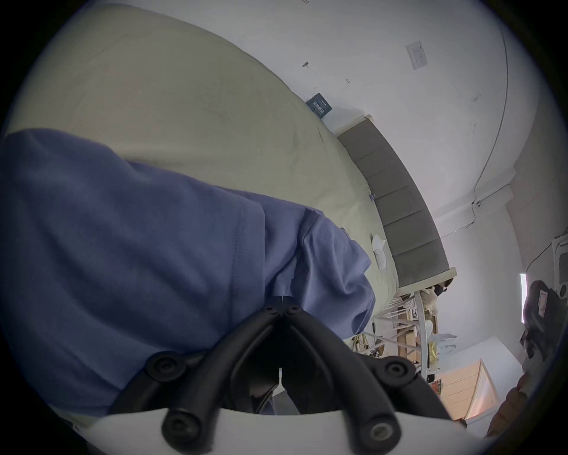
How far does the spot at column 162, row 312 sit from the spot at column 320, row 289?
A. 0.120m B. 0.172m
A. 0.120m
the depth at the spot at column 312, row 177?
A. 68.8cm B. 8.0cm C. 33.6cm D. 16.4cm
C. 33.6cm
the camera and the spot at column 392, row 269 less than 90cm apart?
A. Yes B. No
A. Yes
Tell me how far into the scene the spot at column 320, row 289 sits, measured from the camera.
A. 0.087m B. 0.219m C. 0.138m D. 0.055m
C. 0.138m
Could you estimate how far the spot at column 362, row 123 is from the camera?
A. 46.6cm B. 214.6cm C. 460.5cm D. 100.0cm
D. 100.0cm
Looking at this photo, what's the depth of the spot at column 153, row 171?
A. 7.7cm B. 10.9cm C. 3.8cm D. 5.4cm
A. 7.7cm
